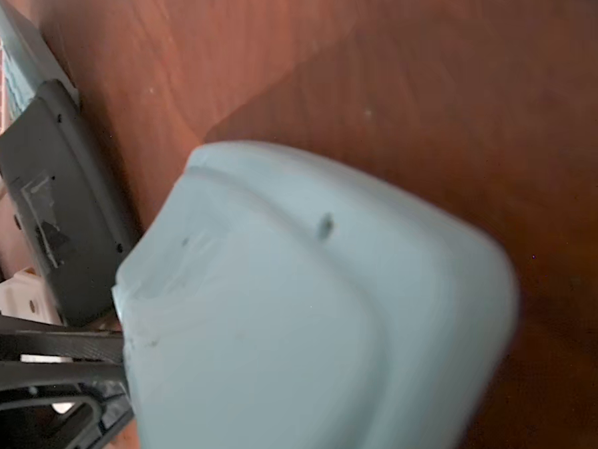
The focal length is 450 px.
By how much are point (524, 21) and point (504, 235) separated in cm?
3.1

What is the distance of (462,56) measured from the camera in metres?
0.09

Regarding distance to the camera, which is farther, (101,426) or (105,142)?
(105,142)

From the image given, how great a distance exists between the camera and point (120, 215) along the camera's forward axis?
0.19 metres

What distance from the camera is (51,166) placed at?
197 millimetres

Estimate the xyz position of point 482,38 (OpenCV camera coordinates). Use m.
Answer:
(0.028, -0.028, 0.089)

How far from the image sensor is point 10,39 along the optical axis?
206 millimetres

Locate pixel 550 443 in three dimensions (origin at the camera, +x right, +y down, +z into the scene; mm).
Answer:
(38, 33, 90)

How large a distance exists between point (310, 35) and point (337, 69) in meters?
0.01

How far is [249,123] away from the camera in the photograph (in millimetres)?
132

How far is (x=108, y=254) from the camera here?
0.19 m

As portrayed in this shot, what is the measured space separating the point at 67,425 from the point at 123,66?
0.463ft

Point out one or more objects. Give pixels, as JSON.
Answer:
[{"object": "calculator", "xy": [285, 367]}]

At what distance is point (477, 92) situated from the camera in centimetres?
9.1

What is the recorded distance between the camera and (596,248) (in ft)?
0.27

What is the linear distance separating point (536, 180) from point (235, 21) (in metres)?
0.08

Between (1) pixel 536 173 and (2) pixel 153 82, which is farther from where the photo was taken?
(2) pixel 153 82

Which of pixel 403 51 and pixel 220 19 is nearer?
pixel 403 51
